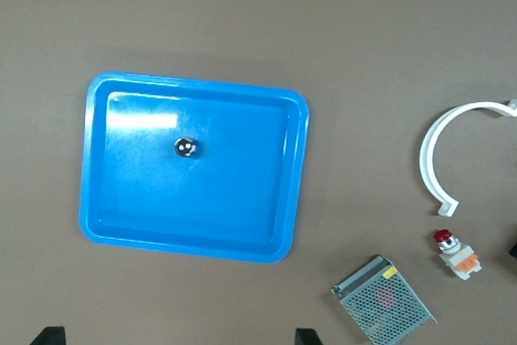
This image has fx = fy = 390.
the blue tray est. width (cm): 33.4
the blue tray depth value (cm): 61.8
